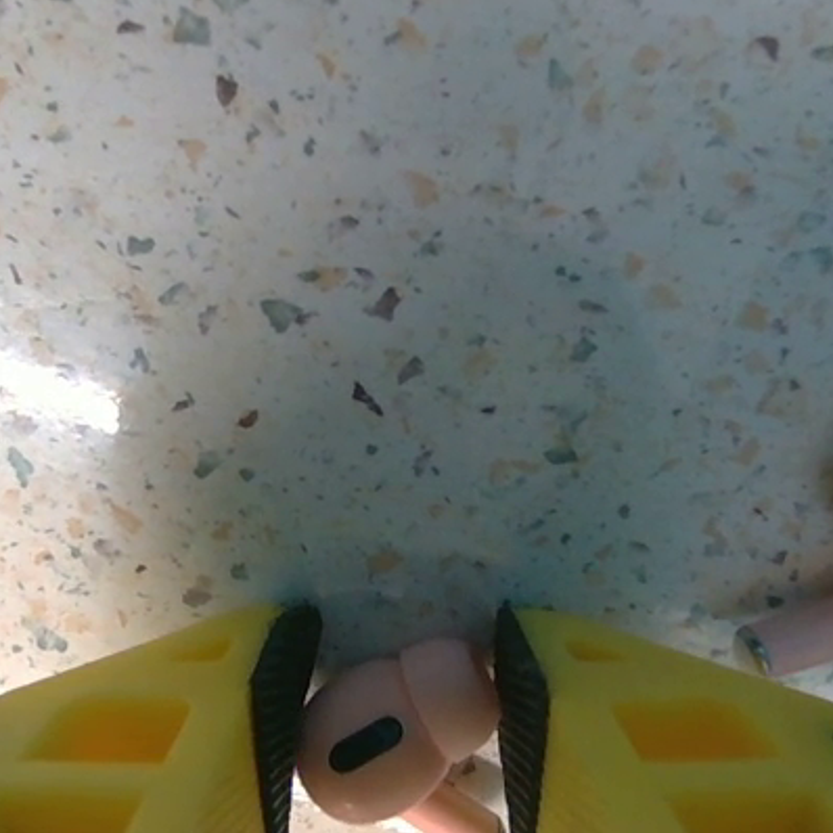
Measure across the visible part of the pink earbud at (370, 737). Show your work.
Actual size: about 2.0 cm
Endpoints: (302, 737), (488, 737)
Size in the image = 488 - 302 = 186 px
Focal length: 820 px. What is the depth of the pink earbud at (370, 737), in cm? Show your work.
Distance from the camera = focal length * actual size / size in the image = 820 * 2.0 / 186 = 8.8 cm
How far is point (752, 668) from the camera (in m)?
0.087
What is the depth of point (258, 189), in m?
0.075
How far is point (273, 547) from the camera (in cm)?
8.8
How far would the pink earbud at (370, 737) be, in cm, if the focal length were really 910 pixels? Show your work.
Distance from the camera = focal length * actual size / size in the image = 910 * 2.0 / 186 = 9.8 cm
